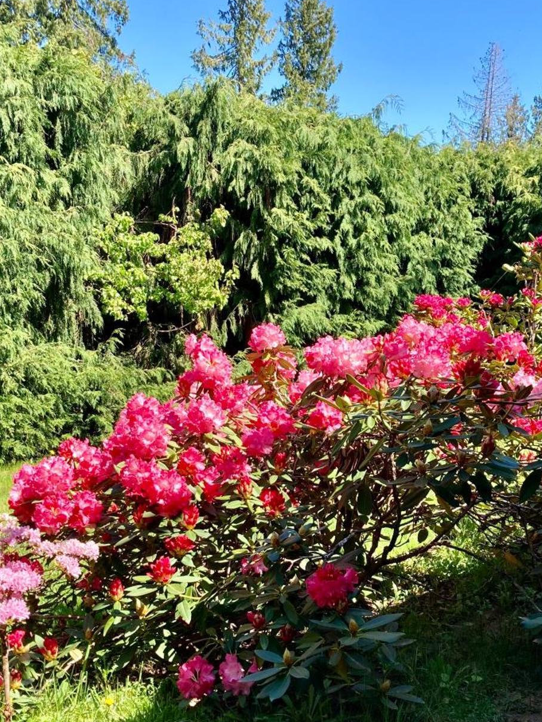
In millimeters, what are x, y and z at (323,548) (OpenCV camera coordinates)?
(184, 655, 2575)

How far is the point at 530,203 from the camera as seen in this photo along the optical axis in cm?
929

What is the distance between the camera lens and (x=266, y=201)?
8015mm

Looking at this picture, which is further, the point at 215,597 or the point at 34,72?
the point at 34,72

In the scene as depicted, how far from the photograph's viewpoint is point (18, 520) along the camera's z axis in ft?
8.90

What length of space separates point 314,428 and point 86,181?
5.75 meters

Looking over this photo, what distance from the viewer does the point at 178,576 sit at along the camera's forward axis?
247 cm

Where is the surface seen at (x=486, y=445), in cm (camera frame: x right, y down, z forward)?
(68, 27, 231)

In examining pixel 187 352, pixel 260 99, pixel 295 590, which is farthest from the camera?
pixel 260 99

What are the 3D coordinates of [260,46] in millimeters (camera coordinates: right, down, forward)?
(-297, -10449, 26093)

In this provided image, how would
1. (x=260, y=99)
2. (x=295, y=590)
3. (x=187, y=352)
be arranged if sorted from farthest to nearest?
(x=260, y=99), (x=187, y=352), (x=295, y=590)

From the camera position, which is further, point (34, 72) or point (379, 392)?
point (34, 72)

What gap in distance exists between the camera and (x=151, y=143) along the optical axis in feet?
27.2

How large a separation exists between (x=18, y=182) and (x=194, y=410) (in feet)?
16.5

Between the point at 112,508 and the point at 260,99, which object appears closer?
the point at 112,508

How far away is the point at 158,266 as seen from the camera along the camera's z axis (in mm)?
7640

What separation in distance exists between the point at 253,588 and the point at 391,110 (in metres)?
8.76

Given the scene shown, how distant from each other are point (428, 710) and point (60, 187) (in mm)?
6228

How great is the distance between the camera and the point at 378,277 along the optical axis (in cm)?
841

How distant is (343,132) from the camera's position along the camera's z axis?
851cm

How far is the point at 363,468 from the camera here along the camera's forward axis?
2393 millimetres

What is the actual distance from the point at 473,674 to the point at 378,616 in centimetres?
52

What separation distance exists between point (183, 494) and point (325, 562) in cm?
51
